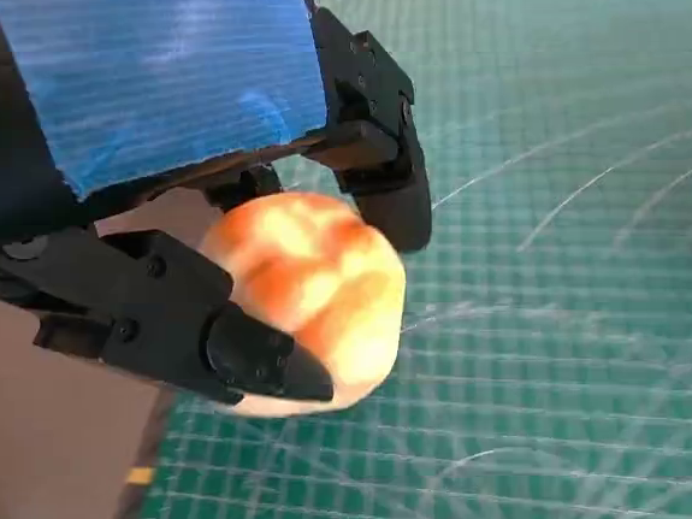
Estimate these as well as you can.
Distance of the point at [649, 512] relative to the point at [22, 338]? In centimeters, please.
25cm
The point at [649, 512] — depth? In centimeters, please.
15cm
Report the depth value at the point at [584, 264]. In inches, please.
8in
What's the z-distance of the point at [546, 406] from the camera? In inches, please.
7in
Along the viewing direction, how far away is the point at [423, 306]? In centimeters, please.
20cm
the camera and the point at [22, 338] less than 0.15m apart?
no
